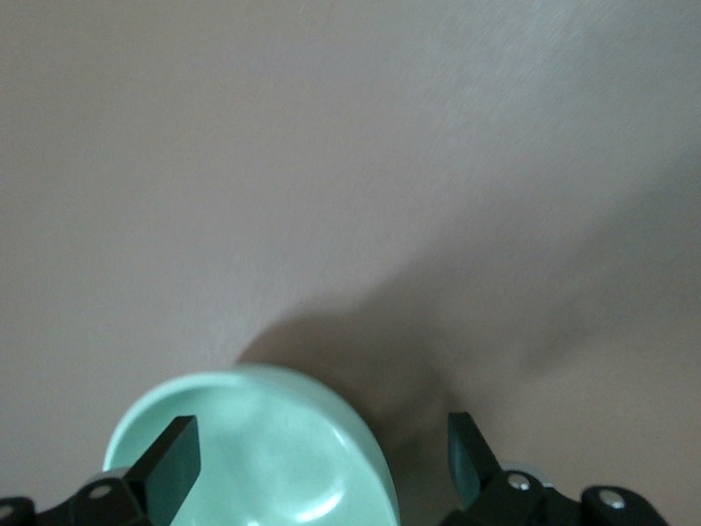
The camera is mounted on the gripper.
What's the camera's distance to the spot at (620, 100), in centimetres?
17.2 centimetres

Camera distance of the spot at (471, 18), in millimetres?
181 millimetres

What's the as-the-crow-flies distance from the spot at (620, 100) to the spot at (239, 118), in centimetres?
17.1 centimetres

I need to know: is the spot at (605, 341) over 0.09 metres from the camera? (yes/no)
yes

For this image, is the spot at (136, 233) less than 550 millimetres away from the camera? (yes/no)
yes

